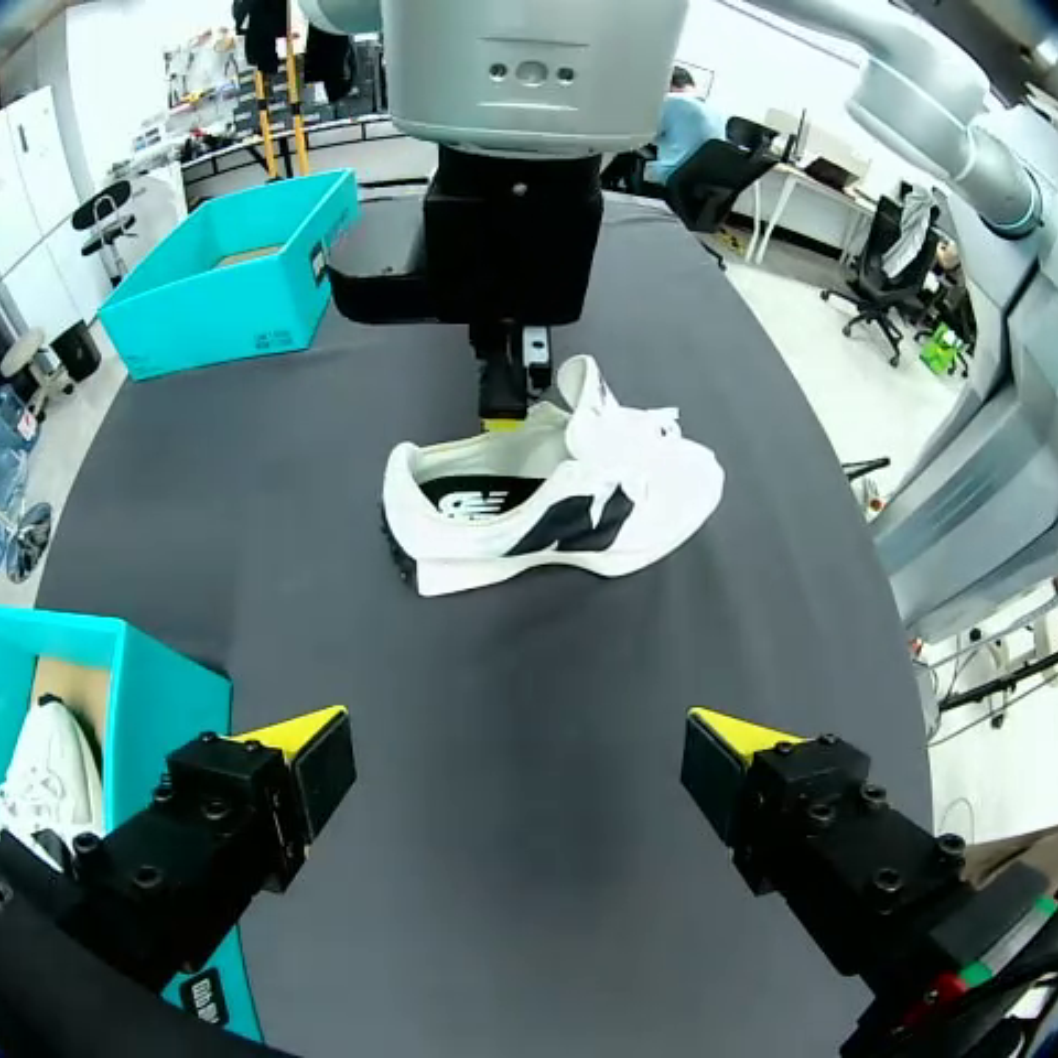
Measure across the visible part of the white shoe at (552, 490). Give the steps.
True size ≈ 25.1 cm
Endpoints: (399, 567), (677, 428)
Apparent size = √((677 - 399)² + (567 - 428)²) = 311 px
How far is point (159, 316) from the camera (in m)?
0.40
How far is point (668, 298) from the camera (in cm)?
61.8
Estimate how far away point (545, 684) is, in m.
0.34
